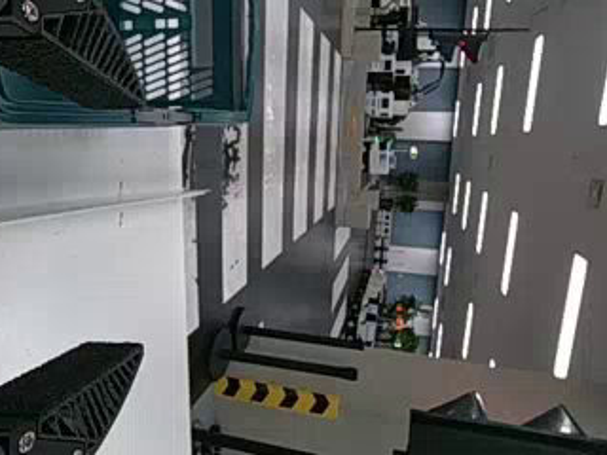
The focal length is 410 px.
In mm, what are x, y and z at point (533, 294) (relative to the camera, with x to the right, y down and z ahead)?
(2758, 808, 4939)

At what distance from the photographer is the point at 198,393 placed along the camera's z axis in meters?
2.404

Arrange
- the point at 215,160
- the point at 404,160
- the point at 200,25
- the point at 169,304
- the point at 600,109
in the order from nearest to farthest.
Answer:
1. the point at 200,25
2. the point at 169,304
3. the point at 215,160
4. the point at 600,109
5. the point at 404,160

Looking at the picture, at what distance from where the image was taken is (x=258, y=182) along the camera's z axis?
3.097 meters

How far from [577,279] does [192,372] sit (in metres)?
3.439

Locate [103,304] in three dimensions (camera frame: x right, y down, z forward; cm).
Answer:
(-22.8, 8.8, 46.5)

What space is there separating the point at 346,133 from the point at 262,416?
5.217 metres

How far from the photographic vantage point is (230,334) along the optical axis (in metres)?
2.807

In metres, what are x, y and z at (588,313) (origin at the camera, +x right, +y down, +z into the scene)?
(2.433, 0.737, 3.513)

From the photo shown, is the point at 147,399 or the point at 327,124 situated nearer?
the point at 147,399

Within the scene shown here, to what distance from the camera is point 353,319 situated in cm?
952.6

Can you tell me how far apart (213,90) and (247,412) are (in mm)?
2546

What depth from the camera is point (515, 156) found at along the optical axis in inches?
252.63

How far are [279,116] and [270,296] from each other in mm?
1562

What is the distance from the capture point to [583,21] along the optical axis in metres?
4.228

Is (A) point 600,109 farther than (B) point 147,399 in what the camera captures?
Yes

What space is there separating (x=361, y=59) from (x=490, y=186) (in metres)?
3.620

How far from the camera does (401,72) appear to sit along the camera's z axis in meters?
9.342

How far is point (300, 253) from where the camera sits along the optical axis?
15.085 ft

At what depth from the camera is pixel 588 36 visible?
4058mm

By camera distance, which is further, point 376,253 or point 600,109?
point 376,253

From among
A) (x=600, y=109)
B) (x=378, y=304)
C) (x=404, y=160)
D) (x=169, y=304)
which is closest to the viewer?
(x=169, y=304)

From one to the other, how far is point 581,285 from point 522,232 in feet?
6.739
